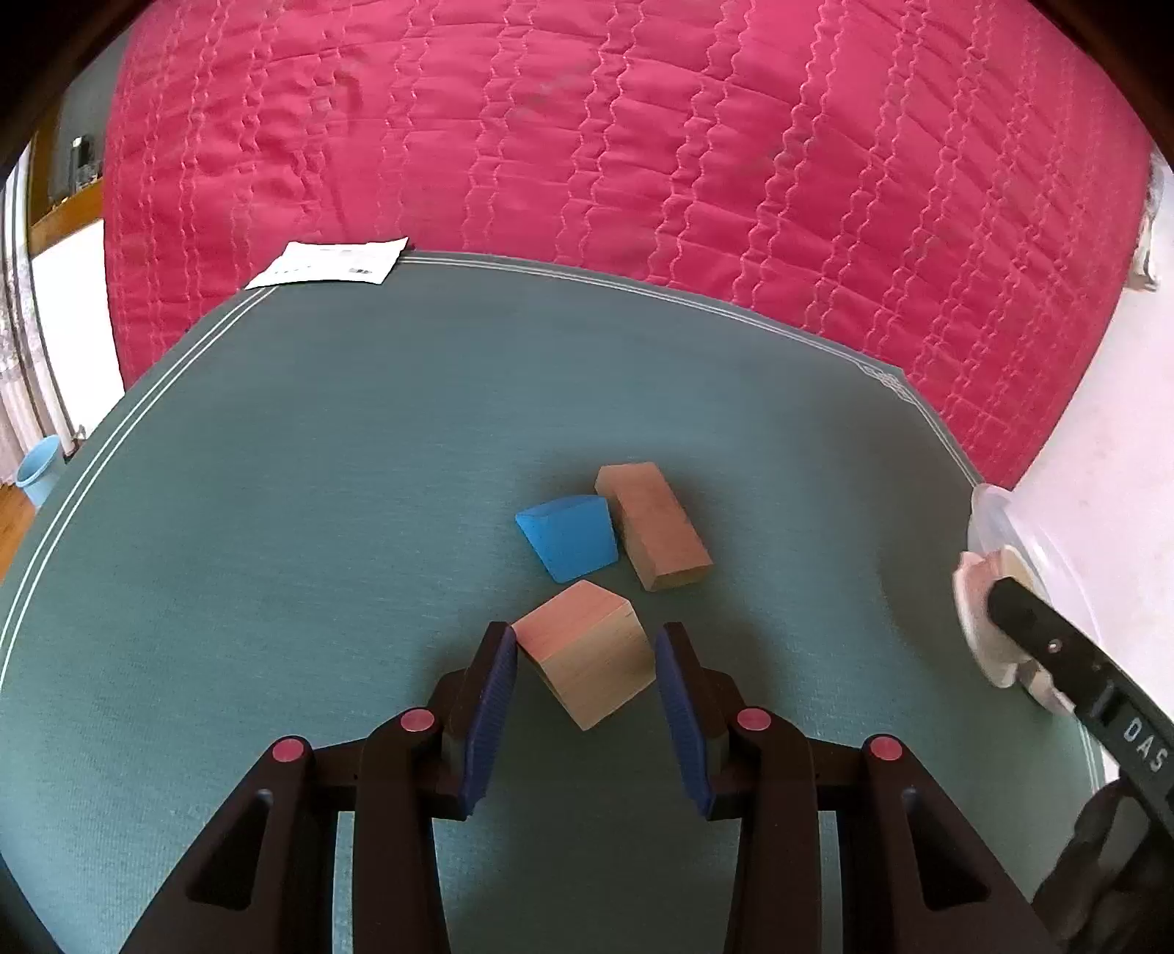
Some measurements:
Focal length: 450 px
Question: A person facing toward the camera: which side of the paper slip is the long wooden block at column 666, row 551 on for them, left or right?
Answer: left

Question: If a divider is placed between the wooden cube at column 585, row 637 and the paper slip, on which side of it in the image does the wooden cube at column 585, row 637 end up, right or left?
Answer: right

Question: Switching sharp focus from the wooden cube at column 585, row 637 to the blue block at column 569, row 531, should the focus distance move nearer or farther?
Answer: farther

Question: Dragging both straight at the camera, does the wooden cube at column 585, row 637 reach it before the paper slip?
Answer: yes

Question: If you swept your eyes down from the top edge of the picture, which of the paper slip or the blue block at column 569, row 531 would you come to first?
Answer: the paper slip

